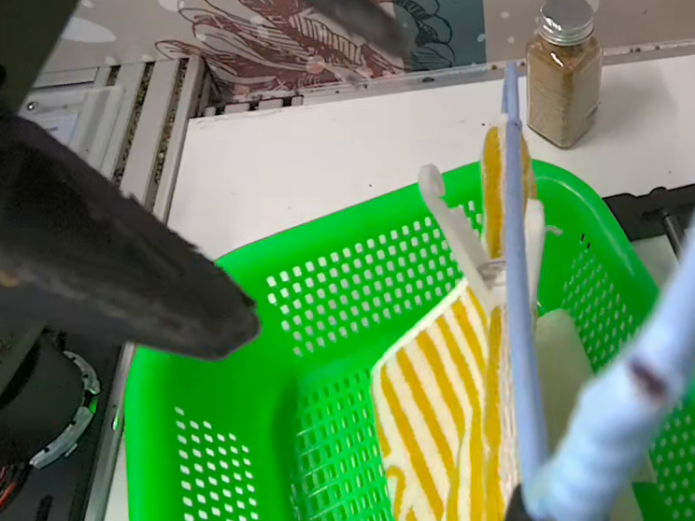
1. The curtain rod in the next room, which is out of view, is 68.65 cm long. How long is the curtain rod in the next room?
The curtain rod is 68.65 cm long.
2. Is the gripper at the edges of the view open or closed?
The gripper is open, with its fingers spread apart.
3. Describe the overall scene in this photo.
A bright green plastic basket with a grid of holes sits on a white surface, holding a yellow-and-white striped cloth and a white clip. A small glass jar with a silver lid stands behind the basket, near a wall with a printed pattern. Dark and light blue gripper parts reach in from the sides, blurred by being close to the camera.
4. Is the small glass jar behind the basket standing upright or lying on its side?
Standing upright
5. Would the spot at (582, 21) be more than 0.3 m from the camera in this shot?
yes
